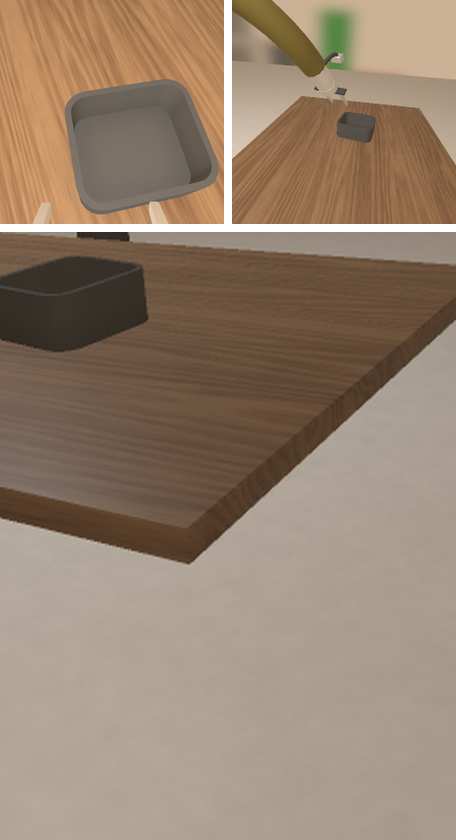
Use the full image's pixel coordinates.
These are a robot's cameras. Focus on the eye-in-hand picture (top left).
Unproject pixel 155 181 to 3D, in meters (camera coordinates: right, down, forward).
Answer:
(0.054, 0.087, 0.304)

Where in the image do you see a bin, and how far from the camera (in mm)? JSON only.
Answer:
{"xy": [137, 145], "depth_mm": 322}

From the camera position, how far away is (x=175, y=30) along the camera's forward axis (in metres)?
0.423

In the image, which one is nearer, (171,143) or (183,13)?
(171,143)

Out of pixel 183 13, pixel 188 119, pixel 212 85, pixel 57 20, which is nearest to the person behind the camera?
pixel 188 119

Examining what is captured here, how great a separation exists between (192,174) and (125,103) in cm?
12.2

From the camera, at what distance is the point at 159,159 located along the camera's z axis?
31.7 centimetres

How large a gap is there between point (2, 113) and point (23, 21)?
0.174 m

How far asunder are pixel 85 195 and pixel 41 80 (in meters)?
0.196

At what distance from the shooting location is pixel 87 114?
0.325 metres

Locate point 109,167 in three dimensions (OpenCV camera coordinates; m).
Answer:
(-0.003, 0.070, 0.306)

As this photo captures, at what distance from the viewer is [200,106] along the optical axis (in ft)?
1.182

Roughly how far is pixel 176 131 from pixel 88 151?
0.122 metres

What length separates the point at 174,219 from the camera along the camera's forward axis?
28.9cm

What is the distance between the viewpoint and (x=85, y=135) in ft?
1.059

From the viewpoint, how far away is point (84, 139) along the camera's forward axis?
32.0 cm

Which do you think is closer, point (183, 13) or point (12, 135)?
point (12, 135)

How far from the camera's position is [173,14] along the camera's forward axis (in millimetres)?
441
